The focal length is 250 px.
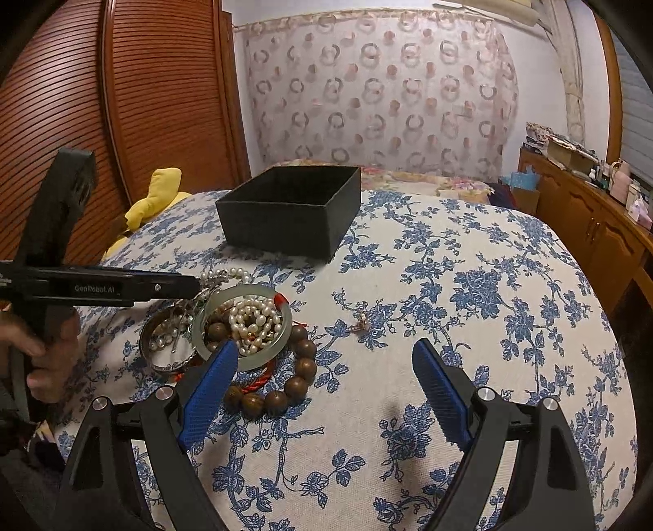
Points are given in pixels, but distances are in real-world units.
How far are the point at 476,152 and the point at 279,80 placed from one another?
5.839 feet

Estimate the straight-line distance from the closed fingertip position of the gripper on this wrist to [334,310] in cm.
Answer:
6.3

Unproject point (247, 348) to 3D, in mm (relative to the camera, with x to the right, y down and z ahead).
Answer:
(-53, 50, 161)

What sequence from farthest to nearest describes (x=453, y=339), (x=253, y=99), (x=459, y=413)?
(x=253, y=99) > (x=453, y=339) > (x=459, y=413)

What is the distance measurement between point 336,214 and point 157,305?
20.0 centimetres

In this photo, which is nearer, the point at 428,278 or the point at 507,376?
the point at 507,376

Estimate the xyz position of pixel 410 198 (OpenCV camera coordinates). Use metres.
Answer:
(0.123, -0.111, 0.338)

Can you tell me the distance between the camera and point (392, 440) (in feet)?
0.366

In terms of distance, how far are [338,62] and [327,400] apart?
225.1 centimetres

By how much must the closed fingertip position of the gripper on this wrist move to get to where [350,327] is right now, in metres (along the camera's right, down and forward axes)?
(0.017, 0.001, 0.048)

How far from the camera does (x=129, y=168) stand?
0.663 metres

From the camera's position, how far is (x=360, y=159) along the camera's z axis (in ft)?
6.559

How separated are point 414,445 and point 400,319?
0.303 ft

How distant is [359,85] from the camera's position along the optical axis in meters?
1.592

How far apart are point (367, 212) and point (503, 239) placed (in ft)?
0.593

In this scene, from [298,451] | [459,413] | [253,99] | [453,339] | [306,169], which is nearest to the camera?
[459,413]

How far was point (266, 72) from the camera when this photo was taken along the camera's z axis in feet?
5.403

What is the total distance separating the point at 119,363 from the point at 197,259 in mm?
151

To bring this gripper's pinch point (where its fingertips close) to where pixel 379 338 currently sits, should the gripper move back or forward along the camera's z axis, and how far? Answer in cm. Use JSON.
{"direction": "forward", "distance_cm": 3.8}

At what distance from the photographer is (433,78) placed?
1373mm

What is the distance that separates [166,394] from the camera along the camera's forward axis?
6.4cm

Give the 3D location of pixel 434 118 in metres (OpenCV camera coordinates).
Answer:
(0.872, -1.253, 1.585)

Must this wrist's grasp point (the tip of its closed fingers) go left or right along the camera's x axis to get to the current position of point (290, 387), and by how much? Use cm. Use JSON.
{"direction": "left", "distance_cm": 2.1}

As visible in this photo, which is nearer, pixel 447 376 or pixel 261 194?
pixel 447 376

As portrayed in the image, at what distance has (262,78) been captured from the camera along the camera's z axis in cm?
168.5

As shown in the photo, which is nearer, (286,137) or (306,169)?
(306,169)

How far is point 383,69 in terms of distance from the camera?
144.7cm
